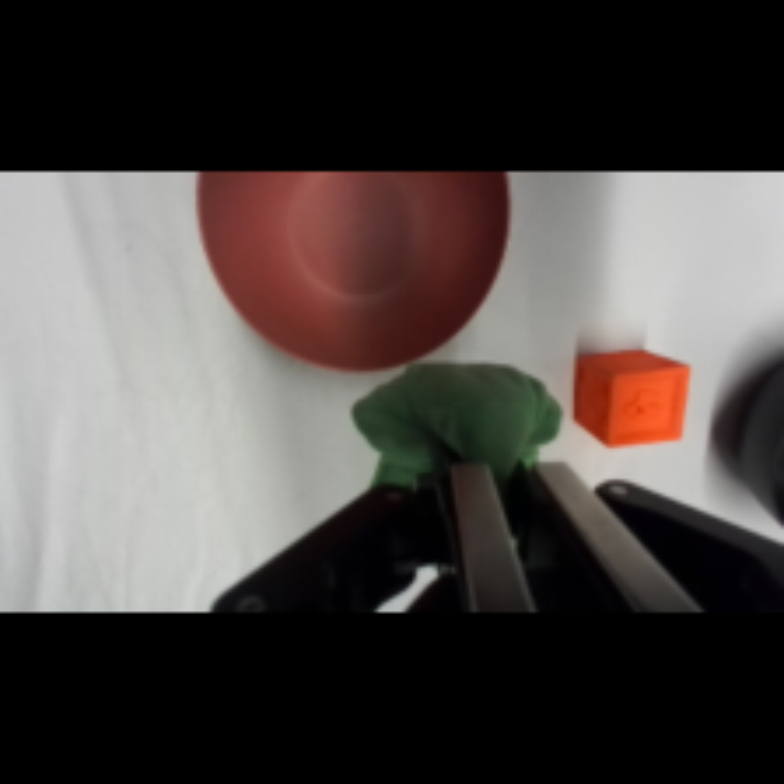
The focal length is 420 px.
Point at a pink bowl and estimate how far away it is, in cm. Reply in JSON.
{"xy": [355, 260], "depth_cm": 29.7}
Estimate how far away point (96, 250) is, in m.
0.286
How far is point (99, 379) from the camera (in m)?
0.312
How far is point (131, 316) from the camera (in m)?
0.301
